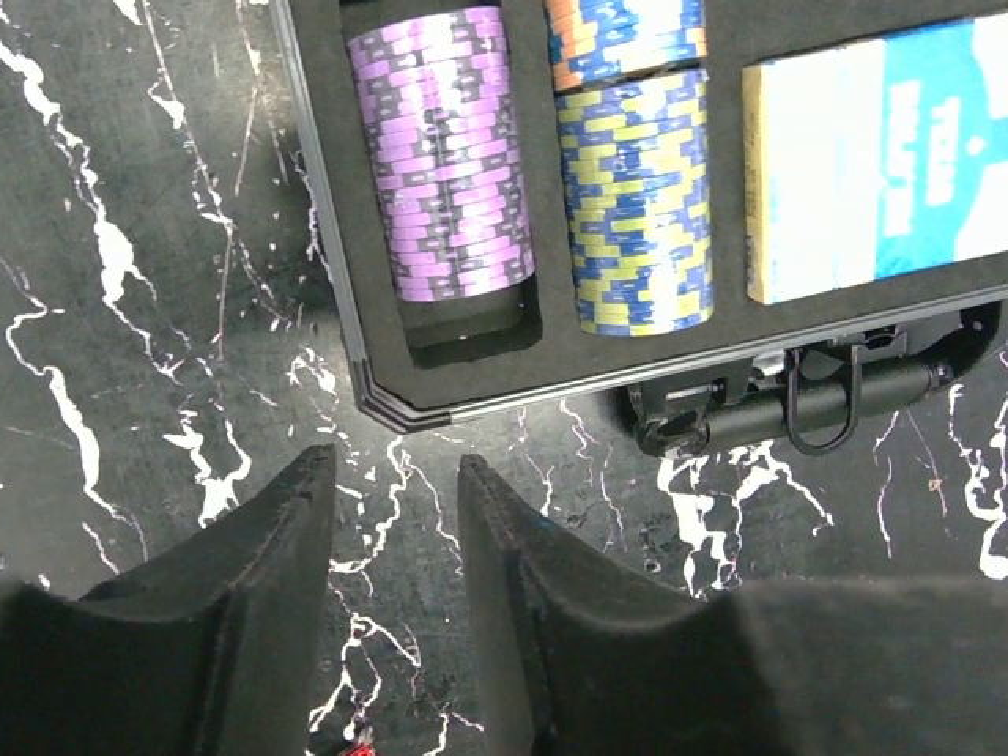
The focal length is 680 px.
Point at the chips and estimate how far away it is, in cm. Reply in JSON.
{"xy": [443, 150], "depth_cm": 16.6}
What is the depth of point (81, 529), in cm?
26.3
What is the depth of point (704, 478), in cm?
28.6
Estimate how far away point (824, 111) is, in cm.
17.9
